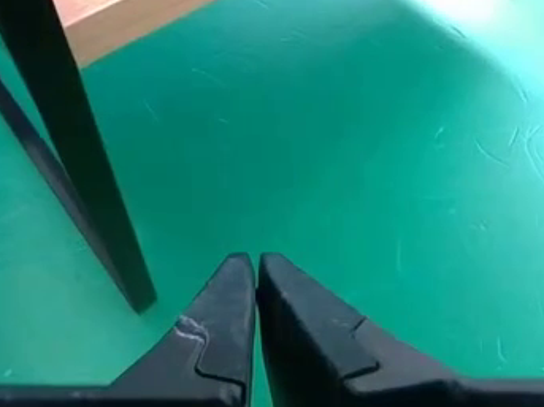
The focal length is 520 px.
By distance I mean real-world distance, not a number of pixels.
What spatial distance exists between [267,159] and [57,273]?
11.3cm

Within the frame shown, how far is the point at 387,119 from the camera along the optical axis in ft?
0.907

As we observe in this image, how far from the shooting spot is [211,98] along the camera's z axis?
0.276 metres

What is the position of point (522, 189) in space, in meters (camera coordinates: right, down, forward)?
(0.118, -0.007, 0.260)

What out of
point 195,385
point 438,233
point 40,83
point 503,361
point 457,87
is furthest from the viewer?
point 457,87

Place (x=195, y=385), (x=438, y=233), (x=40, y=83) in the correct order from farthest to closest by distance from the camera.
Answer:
(x=438, y=233)
(x=40, y=83)
(x=195, y=385)

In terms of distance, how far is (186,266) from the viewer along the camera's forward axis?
229 millimetres

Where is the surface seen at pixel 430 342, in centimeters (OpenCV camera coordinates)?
(6.4, 5.7, 22.0)

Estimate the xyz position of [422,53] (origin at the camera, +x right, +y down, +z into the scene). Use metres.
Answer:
(0.084, -0.085, 0.302)

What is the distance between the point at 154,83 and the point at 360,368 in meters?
0.244

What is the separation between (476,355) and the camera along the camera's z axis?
8.63 inches

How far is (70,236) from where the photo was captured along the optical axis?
232mm

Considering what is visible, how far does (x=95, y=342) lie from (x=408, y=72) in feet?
0.704

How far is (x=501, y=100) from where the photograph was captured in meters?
0.288

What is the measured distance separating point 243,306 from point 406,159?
0.661ft

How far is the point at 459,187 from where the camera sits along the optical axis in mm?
258

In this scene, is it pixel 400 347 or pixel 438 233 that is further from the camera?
pixel 438 233

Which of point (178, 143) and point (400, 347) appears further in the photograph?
point (178, 143)

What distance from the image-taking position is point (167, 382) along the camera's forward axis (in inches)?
2.28

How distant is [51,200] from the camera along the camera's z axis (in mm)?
240

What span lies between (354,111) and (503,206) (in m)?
0.085

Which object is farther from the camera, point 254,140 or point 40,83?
point 254,140

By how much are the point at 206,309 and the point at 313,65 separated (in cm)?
23.6
